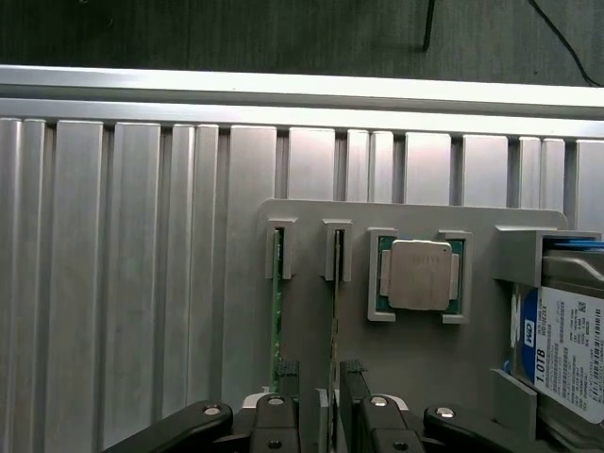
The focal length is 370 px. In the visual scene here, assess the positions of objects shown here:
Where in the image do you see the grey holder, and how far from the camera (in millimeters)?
[311, 216], 248 millimeters

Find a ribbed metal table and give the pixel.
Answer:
(142,282)

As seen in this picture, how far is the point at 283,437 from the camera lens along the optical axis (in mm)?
88

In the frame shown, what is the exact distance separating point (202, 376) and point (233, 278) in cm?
7.0

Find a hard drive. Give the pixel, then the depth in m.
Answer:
[566, 349], 0.189 m

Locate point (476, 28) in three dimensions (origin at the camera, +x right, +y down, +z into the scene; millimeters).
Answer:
(534, -617, 1122)

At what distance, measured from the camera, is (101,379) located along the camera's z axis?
252 millimetres

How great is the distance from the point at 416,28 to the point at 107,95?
1.114m

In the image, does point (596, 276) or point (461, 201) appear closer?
point (596, 276)

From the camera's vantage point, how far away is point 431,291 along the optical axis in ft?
0.758

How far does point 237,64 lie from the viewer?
108.8cm

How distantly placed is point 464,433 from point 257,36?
1194mm

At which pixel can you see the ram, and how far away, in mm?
[337,302], 221 mm

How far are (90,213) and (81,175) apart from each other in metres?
0.027

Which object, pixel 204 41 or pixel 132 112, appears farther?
pixel 204 41

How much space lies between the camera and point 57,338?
0.250 m

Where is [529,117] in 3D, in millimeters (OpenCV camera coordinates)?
(160, -79, 257)

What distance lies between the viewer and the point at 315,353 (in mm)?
244

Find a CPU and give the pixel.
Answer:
[419, 274]

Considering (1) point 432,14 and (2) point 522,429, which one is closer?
(2) point 522,429

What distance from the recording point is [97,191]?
25.2 centimetres

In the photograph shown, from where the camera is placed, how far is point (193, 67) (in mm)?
1083
